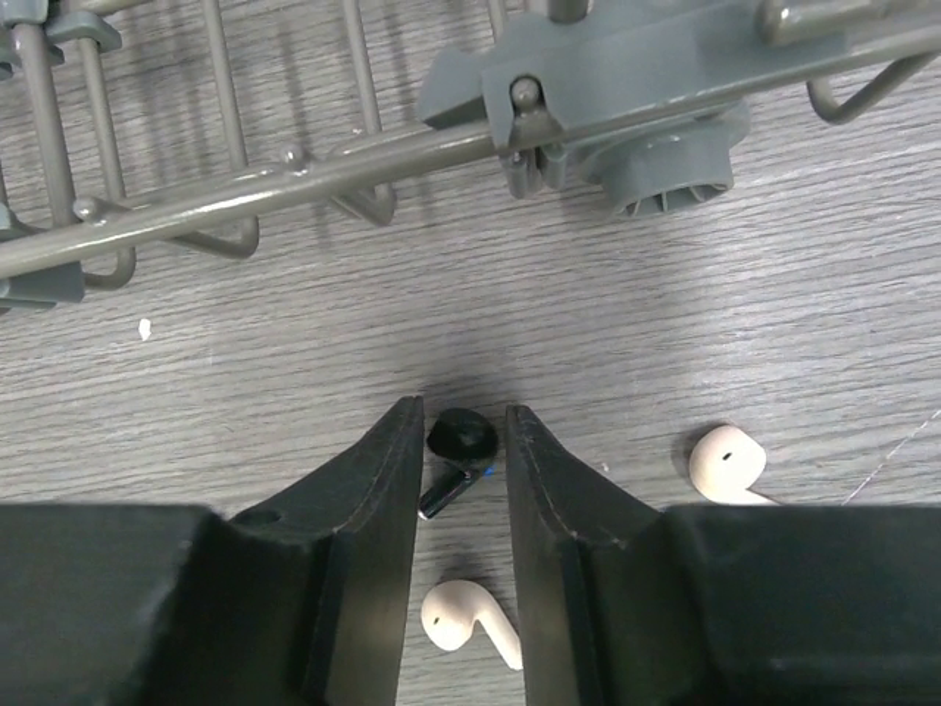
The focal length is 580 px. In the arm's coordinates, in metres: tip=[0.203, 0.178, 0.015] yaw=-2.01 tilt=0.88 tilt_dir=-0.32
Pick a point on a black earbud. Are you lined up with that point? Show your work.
Black earbud: at (460, 434)
Spot straight below the gripper: (461, 421)
Gap right in the image ≈ 0.000 m
Gap up in the image ≈ -0.003 m
Image right, in the arm's axes = (cos(yaw), sin(yaw)) = (cos(-2.01), sin(-2.01)) = (-0.425, -0.905)
Image up, in the arm's axes = (-sin(yaw), cos(yaw)) = (0.905, -0.425)
Move = gap right × image right + gap up × image up = 0.000 × (-0.425, -0.905) + (-0.003) × (0.905, -0.425) = (-0.003, 0.001) m
Goal = tip + move = (0.203, 0.178) + (-0.003, 0.001) = (0.200, 0.179) m
Distance to move = √((-0.003)² + 0.001²) = 0.003 m
Lined up (within 0.02 m)? 0.003 < 0.02, so yes
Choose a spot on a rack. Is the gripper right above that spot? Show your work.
Rack: at (294, 183)
Spot straight below the gripper: (461, 421)
Gap right in the image ≈ -0.008 m
Gap up in the image ≈ 0.039 m
Image right, in the arm's axes = (cos(yaw), sin(yaw)) = (cos(-2.01), sin(-2.01)) = (-0.425, -0.905)
Image up, in the arm's axes = (-sin(yaw), cos(yaw)) = (0.905, -0.425)
Move = gap right × image right + gap up × image up = -0.008 × (-0.425, -0.905) + 0.039 × (0.905, -0.425) = (0.039, -0.009) m
Goal = tip + move = (0.203, 0.178) + (0.039, -0.009) = (0.242, 0.169) m
Distance to move = √(0.039² + (-0.009)²) = 0.040 m
Lined up (within 0.02 m)? 0.040 ≥ 0.02, so no
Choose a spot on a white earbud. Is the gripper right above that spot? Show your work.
White earbud: at (468, 614)
Spot straight below the gripper: (461, 421)
Gap right in the image ≈ 0.003 m
Gap up in the image ≈ -0.048 m
Image right, in the arm's axes = (cos(yaw), sin(yaw)) = (cos(-2.01), sin(-2.01)) = (-0.425, -0.905)
Image up, in the arm's axes = (-sin(yaw), cos(yaw)) = (0.905, -0.425)
Move = gap right × image right + gap up × image up = 0.003 × (-0.425, -0.905) + (-0.048) × (0.905, -0.425) = (-0.045, 0.018) m
Goal = tip + move = (0.203, 0.178) + (-0.045, 0.018) = (0.158, 0.196) m
Distance to move = √((-0.045)² + 0.018²) = 0.048 m
Lined up (within 0.02 m)? 0.048 ≥ 0.02, so no
